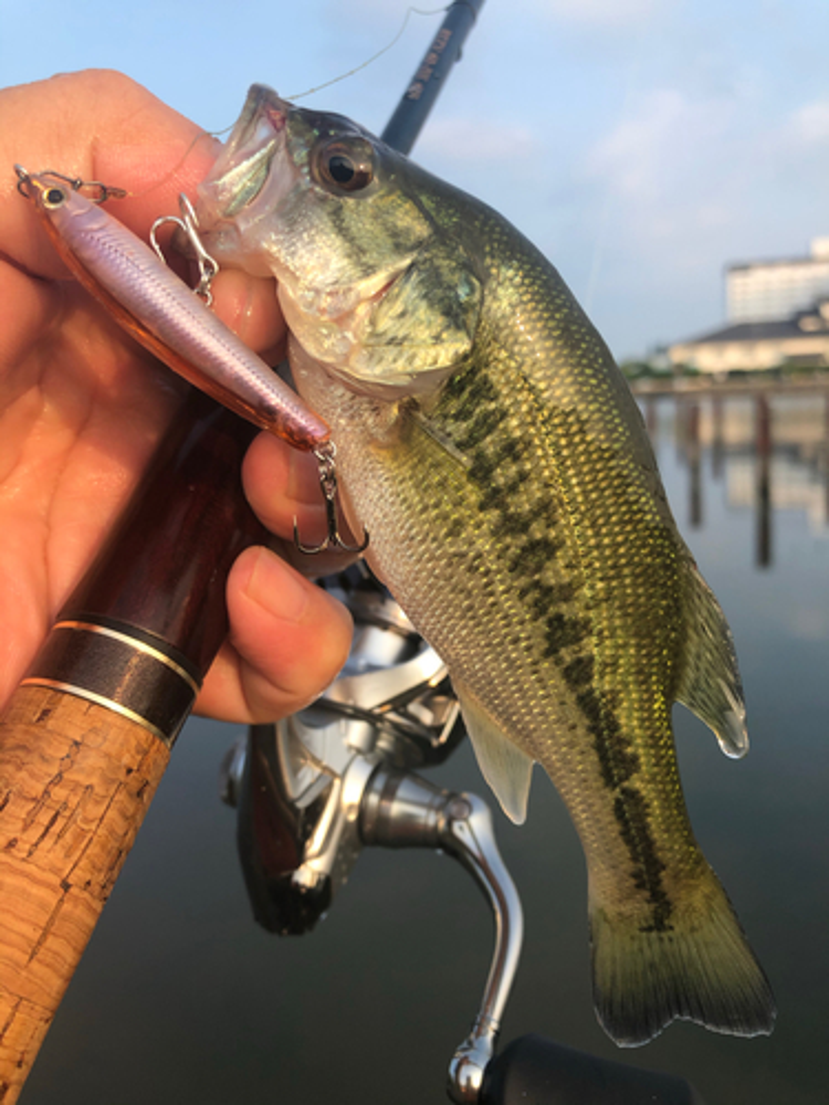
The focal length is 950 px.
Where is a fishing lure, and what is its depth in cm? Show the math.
Location: (180, 321)
Opposite edges: (21, 166), (365, 546)
Apparent size = √((365 − 21)² + (546 − 166)²) = 513 px
True size ≈ 7.5 cm
Depth = focal length × true size ÷ apparent size = 950 × 7.5 ÷ 513 = 13.9 cm
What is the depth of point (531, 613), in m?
0.168
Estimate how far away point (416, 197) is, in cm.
16.7
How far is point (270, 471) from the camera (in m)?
0.177
